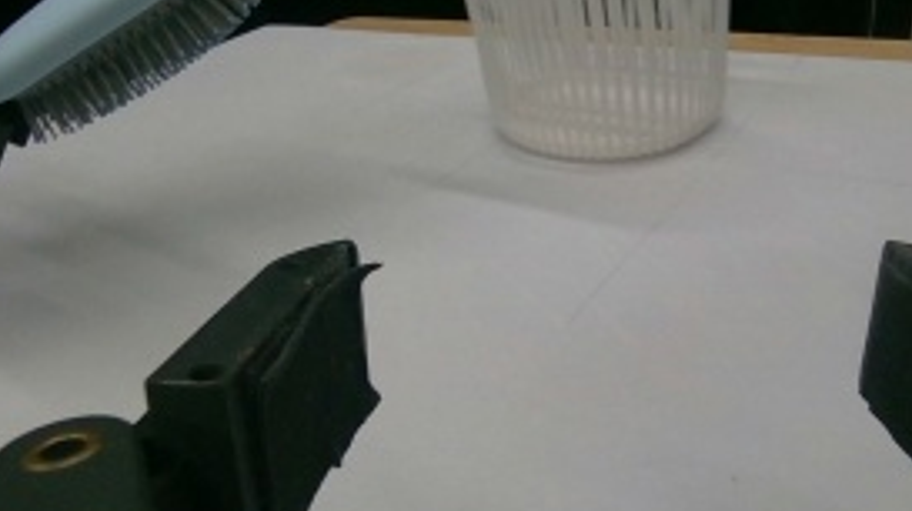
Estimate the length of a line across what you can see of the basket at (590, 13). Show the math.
Actual size ≈ 12.1 cm
Opposite edges: (469, 13), (726, 13)
Apparent size = 726 - 469 = 257 px
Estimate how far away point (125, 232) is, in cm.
36.3
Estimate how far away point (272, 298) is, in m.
0.08
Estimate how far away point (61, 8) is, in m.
0.26
